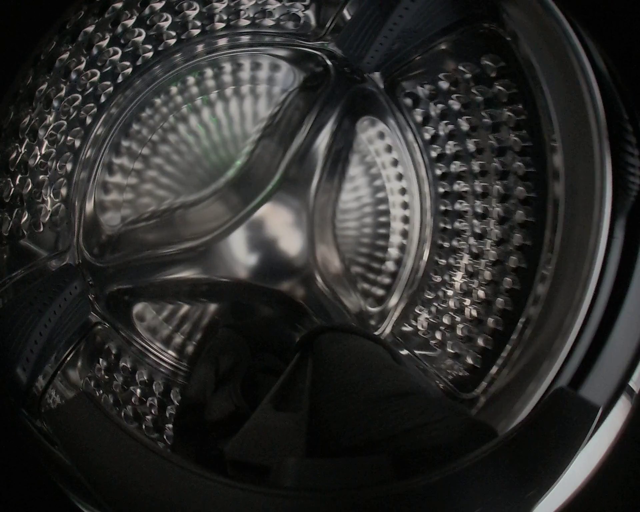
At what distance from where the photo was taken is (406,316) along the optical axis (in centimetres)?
27.6

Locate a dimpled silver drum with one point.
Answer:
(467, 199)

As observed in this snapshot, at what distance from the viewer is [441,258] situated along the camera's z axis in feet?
0.776

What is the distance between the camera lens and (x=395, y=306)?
28.4 cm

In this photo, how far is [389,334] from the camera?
0.926 feet

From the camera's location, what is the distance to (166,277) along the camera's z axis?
0.144 m
